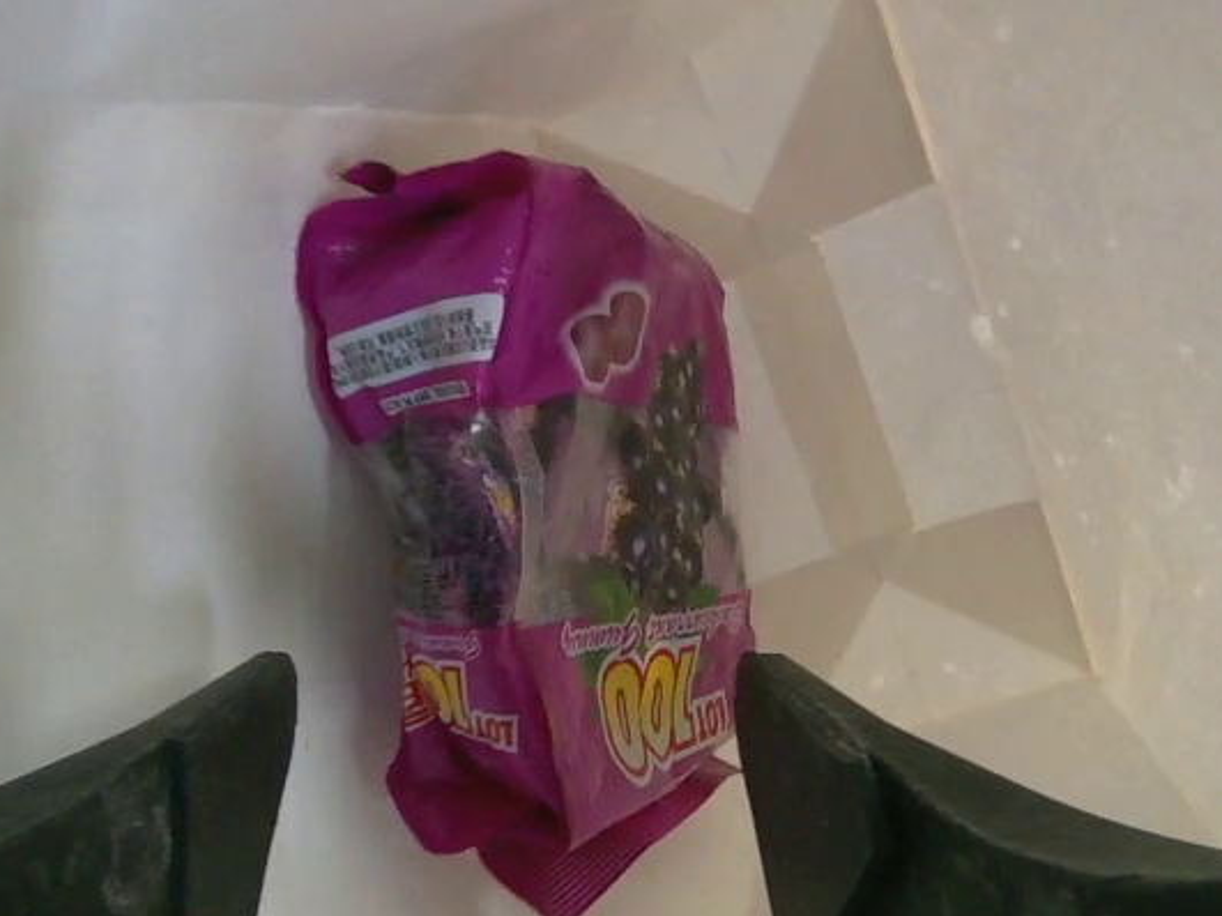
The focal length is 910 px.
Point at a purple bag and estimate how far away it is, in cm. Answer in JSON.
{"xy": [532, 461], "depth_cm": 19.1}
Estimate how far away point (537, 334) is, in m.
0.186
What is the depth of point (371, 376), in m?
0.197
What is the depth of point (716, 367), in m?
0.261
